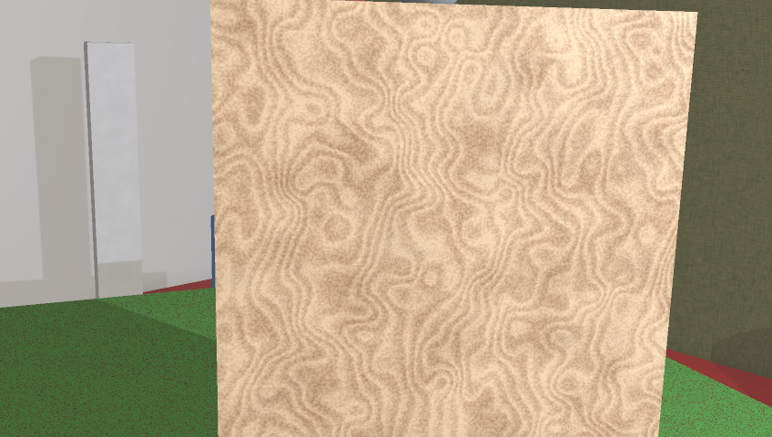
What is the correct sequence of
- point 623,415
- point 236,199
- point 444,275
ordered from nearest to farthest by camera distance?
point 236,199, point 444,275, point 623,415

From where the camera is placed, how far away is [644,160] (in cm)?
57.5

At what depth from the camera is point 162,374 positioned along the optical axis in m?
1.054

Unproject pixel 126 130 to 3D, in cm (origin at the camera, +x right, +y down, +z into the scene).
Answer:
(-88.8, -30.1, 290.5)

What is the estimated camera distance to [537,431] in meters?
0.602

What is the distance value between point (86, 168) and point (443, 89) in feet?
10.776

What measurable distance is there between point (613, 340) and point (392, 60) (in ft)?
0.824

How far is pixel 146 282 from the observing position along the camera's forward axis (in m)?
3.838

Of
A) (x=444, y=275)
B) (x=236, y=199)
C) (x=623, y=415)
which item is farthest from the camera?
(x=623, y=415)

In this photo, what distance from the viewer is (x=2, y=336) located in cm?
117.5

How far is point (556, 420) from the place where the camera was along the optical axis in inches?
23.76

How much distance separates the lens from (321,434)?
574mm

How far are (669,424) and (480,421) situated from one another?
441mm

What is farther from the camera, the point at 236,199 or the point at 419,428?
the point at 419,428

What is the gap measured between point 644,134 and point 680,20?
0.255 ft

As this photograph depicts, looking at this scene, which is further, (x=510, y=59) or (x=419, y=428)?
(x=419, y=428)

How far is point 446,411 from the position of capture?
0.587 metres

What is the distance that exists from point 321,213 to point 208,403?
507 mm

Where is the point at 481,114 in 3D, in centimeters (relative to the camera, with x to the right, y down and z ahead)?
(6.2, -6.7, 54.8)

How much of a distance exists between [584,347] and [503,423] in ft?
0.257

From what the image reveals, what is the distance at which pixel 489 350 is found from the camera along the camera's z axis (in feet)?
1.913

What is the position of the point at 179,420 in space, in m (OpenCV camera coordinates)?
(-0.226, 0.221, 0.928)
